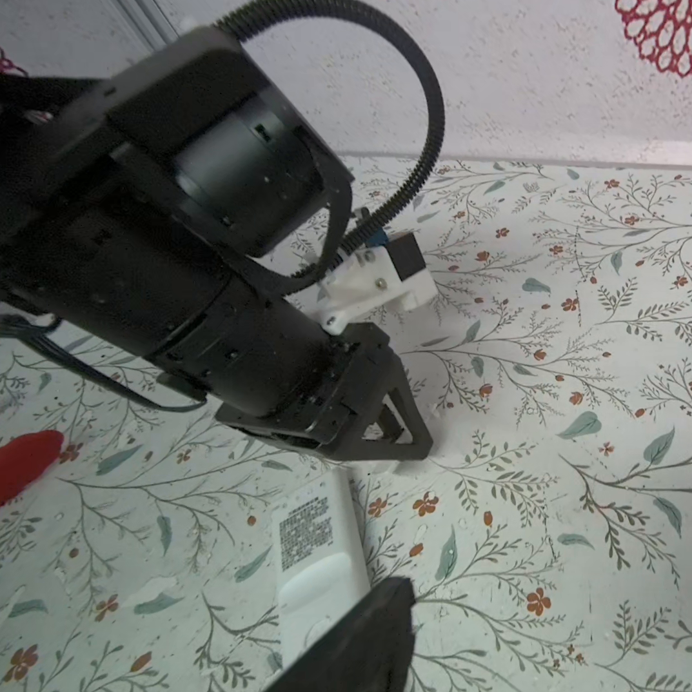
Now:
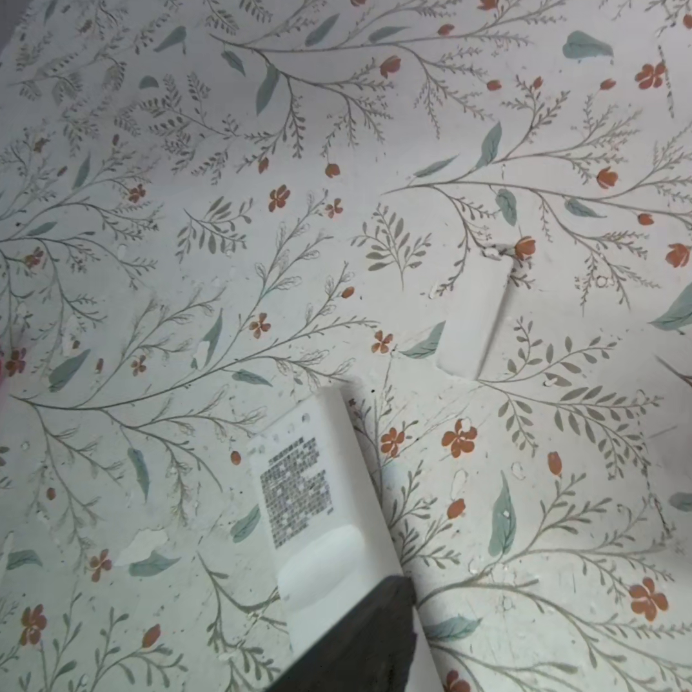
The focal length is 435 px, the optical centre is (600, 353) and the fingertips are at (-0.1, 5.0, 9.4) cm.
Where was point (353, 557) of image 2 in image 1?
[342, 573]
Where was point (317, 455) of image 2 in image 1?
[327, 508]
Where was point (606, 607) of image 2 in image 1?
[511, 609]
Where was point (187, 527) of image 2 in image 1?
[197, 573]
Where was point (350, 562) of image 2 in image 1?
[339, 576]
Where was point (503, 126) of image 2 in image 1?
[481, 322]
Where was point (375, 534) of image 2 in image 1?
[358, 562]
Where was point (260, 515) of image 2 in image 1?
[268, 555]
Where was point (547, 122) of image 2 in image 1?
[508, 322]
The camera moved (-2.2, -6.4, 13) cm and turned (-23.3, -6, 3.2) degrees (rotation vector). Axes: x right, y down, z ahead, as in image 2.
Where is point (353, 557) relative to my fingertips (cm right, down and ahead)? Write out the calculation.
Match in image 1: (342, 573)
Lens distortion: small
Corrected for the turn = (342, 573) rotated by (23.3, 6, -3.2) degrees = (430, 385)
Shift in y = 385 - 557 = -172 px
Pixels from centre = 385 - 353 = 32 px
Depth = (focal length · move down - pixels from centre · move ahead) / shift = (435 · (-6.4) - 32 · 13) / (-172) = (-2784 - 416) / (-172) = -3200 / (-172) = 18.6 cm
Right of the camera ≈ -10.6 cm
Down from the camera ≈ 8.2 cm
Offset = (right, down, depth) - fingertips = (-10.6, 8.2, 18.6) - (-0.1, 5.0, 9.4) = (-10.5, 3.2, 9.2) cm
Between the fingers? no
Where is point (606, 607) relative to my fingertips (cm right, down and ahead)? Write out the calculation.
Match in image 1: (511, 609)
Lens distortion: small
Corrected for the turn = (511, 609) rotated by (23.3, 6, -3.2) degrees = (574, 409)
Shift in y = 409 - 607 = -198 px
Pixels from centre = 409 - 353 = 56 px
Depth = (focal length · move down - pixels from centre · move ahead) / shift = (435 · (-6.4) - 56 · 13) / (-198) = (-2784 - 728) / (-198) = -3512 / (-198) = 17.7 cm
Right of the camera ≈ 0.2 cm
Down from the camera ≈ 9.7 cm
Offset = (right, down, depth) - fingertips = (0.2, 9.7, 17.7) - (-0.1, 5.0, 9.4) = (0.3, 4.7, 8.3) cm
Between the fingers? no
